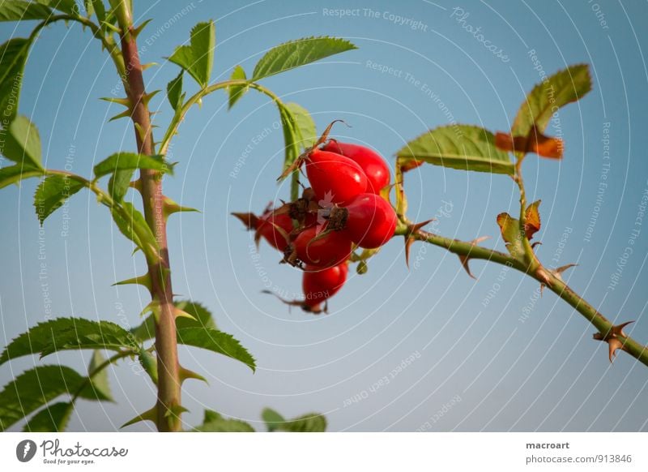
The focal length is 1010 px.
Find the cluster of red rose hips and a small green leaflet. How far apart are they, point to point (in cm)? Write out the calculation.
Cluster of red rose hips: at (330, 217), depth: about 27.3 cm
Small green leaflet: at (458, 150), depth: about 29.1 cm
Gap in the image plane: about 4.2 cm
Depth gap = 29.1 - 27.3 = 1.8 cm
Total distance = sqrt(gap in the image plane^2 + depth gap^2) = sqrt(4.2^2 + 1.8^2) = 4.6 cm
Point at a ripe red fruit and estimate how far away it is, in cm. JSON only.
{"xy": [364, 162], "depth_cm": 28.5}
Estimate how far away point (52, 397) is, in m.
0.303
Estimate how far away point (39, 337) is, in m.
0.283
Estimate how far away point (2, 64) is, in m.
0.310
